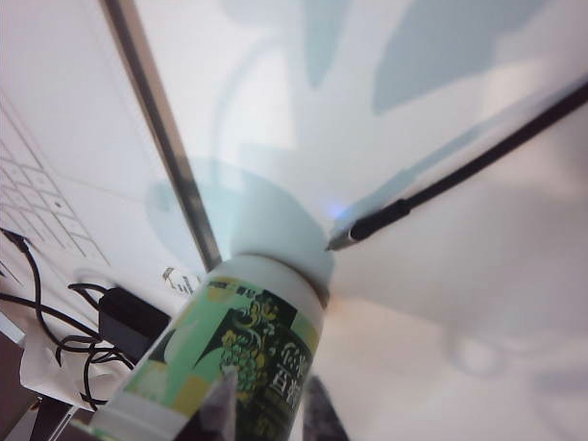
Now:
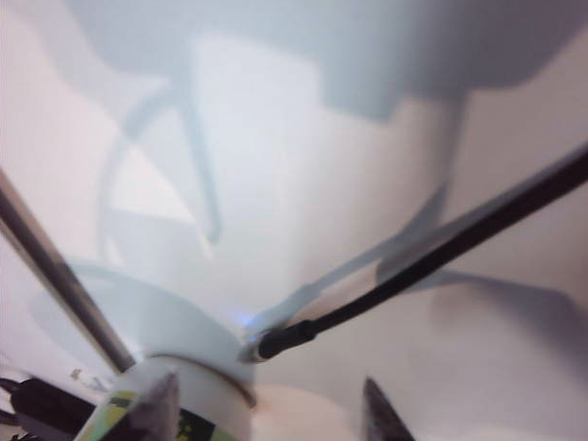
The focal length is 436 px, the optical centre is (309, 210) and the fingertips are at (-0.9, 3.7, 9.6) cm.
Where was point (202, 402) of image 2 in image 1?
[286, 290]
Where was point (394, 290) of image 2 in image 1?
[499, 154]
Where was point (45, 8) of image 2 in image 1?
out of view
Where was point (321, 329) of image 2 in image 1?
[418, 202]
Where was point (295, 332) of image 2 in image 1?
[390, 210]
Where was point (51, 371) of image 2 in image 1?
[143, 272]
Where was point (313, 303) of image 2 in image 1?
[405, 191]
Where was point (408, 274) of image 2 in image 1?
[514, 138]
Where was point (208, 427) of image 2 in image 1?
[291, 310]
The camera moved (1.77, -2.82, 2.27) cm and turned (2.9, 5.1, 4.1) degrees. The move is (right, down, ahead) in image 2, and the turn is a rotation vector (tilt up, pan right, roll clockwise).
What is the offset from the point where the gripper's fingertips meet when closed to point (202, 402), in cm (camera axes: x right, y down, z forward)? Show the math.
In image 1: (286, 290)
Lens distortion: small
Corrected for the turn = (286, 290) rotated by (-2.9, -5.1, -4.1) degrees = (253, 317)
Disparity in y = 317 - 402 = -85 px
Pixels from centre = 317 - 210 = 107 px
Depth = (focal length · move down - pixels from centre · move ahead) / disparity = (436 · (-2.82) - 107 · 2.27) / (-85) = (-1229.52 - 242.89) / (-85) = -1472.41 / (-85) = 17.3 cm
Right of the camera = (x - centre x) · depth / focal length = (202 - 309) · 17.3 / 436 = -4.2 cm
Down from the camera = (y - centre y) · depth / focal length = (402 - 210) · 17.3 / 436 = 7.6 cm
From the fingertips = (right, down, depth) - fingertips = (-4.2, 7.6, 17.3) - (-0.9, 3.7, 9.6) = (-3.3, 3.9, 7.7) cm
Between the fingers? no
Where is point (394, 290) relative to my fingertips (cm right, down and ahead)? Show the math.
In image 1: (499, 154)
Lens distortion: small
Corrected for the turn = (499, 154) rotated by (-2.9, -5.1, -4.1) degrees = (450, 166)
Disparity in y = 166 - 290 = -124 px
Pixels from centre = 166 - 210 = -44 px
Depth = (focal length · move down - pixels from centre · move ahead) / disparity = (436 · (-2.82) - (-44) · 2.27) / (-124) = (-1229.52 - (-99.88)) / (-124) = -1129.64 / (-124) = 9.1 cm
Right of the camera = (x - centre x) · depth / focal length = (394 - 309) · 9.1 / 436 = 1.8 cm
Down from the camera = (y - centre y) · depth / focal length = (290 - 210) · 9.1 / 436 = 1.7 cm
From the fingertips = (right, down, depth) - fingertips = (1.8, 1.7, 9.1) - (-0.9, 3.7, 9.6) = (2.7, -2.0, -0.5) cm
Between the fingers? no
